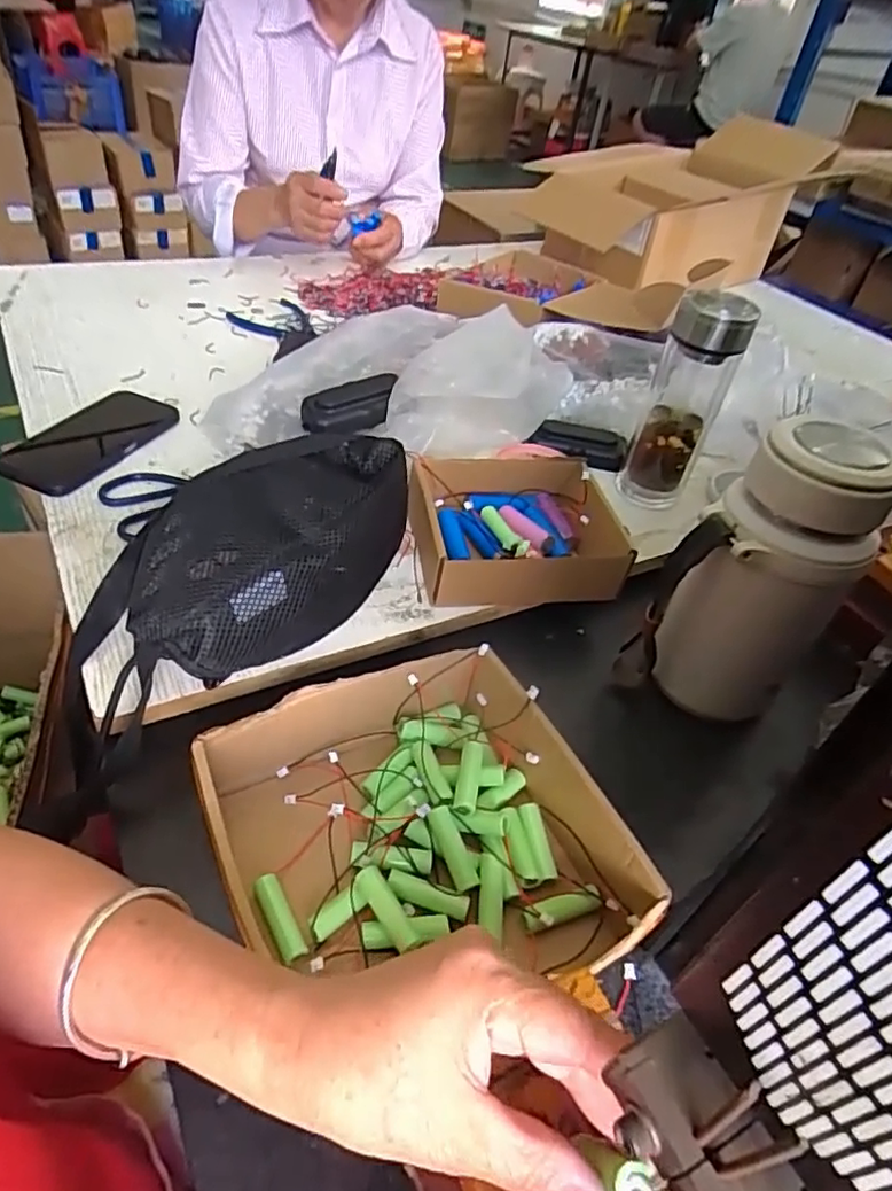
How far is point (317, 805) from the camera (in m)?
0.37
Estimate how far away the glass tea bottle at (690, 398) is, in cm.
63.2
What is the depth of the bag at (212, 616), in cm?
49.3
